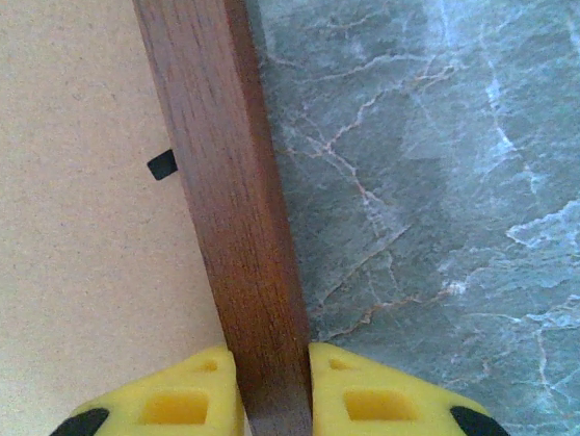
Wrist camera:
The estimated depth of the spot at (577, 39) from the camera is 71 millimetres.
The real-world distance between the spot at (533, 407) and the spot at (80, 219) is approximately 118 millimetres.
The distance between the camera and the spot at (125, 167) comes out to 88 millimetres.
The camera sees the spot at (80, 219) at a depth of 95 millimetres.
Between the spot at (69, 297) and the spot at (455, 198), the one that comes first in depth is the spot at (455, 198).
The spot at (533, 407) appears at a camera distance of 100 millimetres.
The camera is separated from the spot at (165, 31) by 65 millimetres.
